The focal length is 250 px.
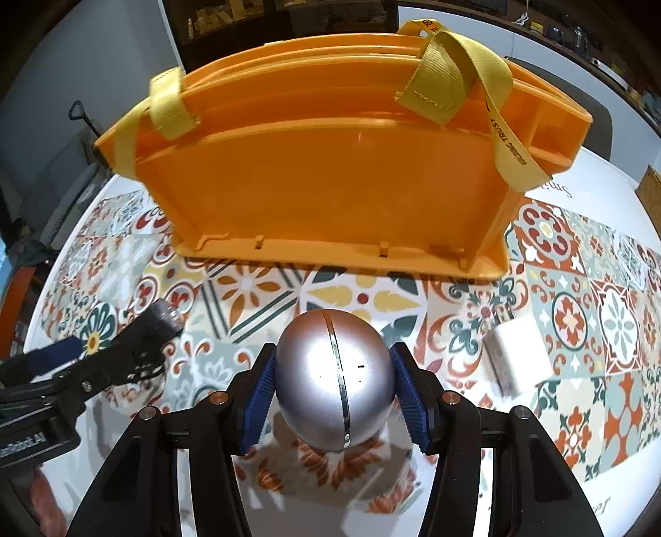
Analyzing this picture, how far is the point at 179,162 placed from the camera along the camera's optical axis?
0.383 feet

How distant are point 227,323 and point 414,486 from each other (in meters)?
0.172

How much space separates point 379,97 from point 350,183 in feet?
0.179

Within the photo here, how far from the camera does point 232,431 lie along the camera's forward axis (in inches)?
2.49

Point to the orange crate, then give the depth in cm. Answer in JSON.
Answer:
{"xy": [331, 173], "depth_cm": 12.3}

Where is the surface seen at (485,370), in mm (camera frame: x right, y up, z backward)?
(101, -57, -142)

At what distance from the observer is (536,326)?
0.127 metres

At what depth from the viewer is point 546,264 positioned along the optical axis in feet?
0.568

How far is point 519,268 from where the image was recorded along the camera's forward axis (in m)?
0.174

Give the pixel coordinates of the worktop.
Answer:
(578, 475)

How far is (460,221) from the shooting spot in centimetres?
13.9

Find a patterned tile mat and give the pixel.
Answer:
(612, 322)

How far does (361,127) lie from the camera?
0.289 feet

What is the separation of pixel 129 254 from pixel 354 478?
0.327 m

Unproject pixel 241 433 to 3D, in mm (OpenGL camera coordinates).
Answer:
(-28, -44, -63)

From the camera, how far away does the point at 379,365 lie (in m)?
0.098

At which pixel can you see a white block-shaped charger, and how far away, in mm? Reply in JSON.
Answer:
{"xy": [514, 357], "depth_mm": 122}

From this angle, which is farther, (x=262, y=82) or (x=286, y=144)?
(x=286, y=144)

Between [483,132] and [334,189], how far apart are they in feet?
0.276

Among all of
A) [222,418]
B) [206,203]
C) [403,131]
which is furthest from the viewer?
[206,203]

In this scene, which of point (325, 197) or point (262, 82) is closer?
point (262, 82)
